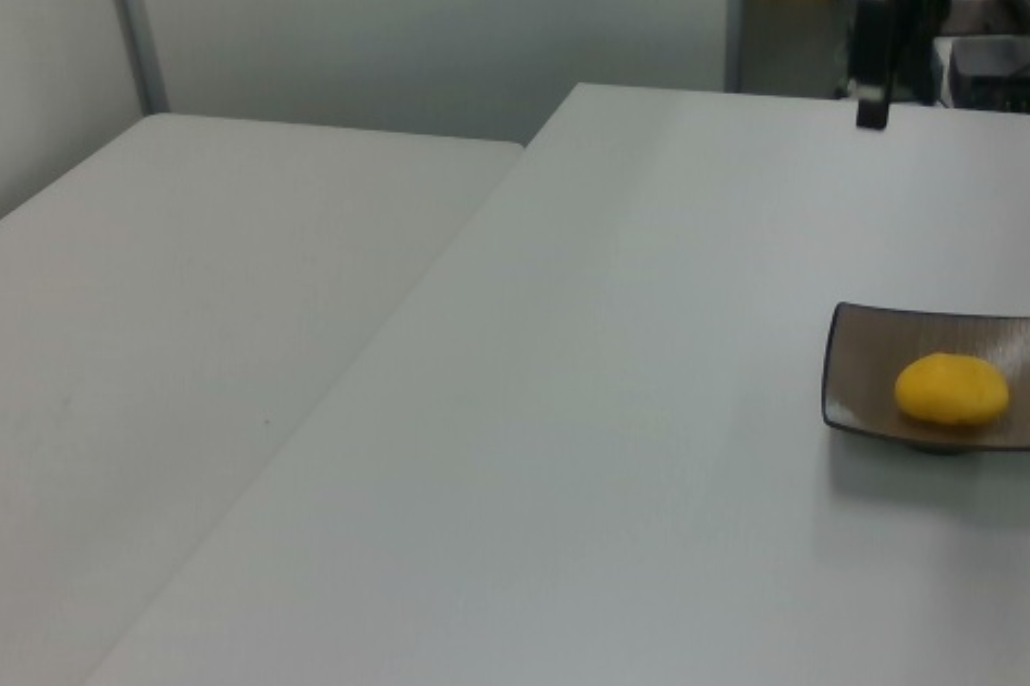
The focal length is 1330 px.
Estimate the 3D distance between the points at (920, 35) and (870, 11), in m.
0.125
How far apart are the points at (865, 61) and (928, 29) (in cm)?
9.2
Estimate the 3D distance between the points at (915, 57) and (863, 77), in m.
0.120
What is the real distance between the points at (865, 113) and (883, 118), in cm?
1.3
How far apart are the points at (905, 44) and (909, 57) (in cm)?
9.6
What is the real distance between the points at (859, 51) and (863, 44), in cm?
0.7
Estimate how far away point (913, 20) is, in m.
0.938
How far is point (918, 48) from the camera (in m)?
1.021
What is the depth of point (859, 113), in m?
0.968
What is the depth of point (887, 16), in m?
0.906
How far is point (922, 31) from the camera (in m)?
1.013
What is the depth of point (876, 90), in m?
0.951
